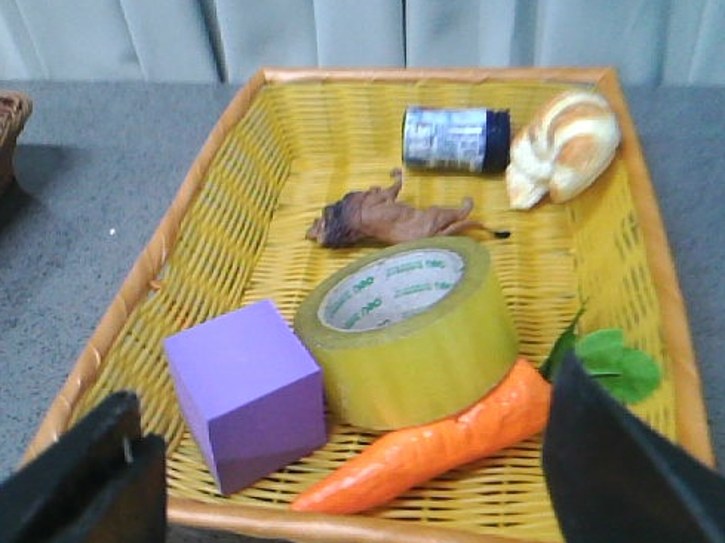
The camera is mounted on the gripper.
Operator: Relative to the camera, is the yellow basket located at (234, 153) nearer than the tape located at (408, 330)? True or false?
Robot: False.
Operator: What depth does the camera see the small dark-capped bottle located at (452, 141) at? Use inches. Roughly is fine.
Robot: 22
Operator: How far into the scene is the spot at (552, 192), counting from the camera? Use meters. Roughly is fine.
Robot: 0.47
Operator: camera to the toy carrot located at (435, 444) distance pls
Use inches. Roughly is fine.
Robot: 14
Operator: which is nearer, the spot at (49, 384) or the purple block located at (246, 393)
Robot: purple block located at (246, 393)
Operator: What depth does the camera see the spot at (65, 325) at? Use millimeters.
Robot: 478
